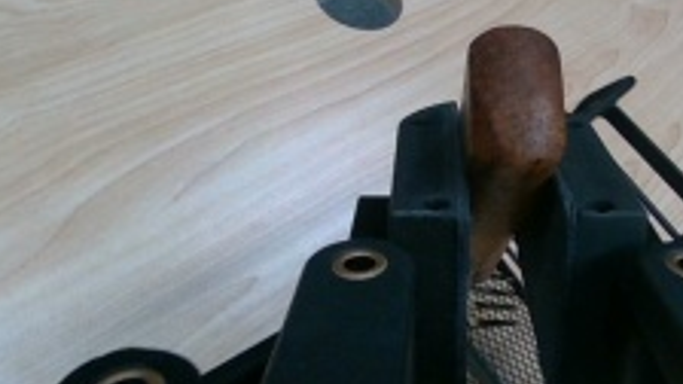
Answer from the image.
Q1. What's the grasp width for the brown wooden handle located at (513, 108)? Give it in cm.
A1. 1.2cm, roughly.

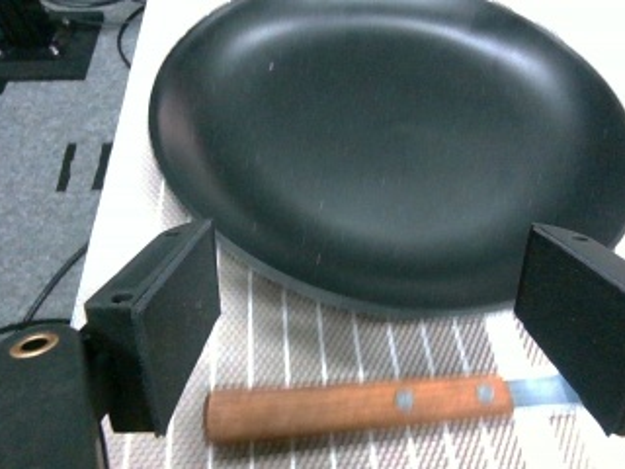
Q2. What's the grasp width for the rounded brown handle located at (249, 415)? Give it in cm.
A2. 1.3cm, roughly.

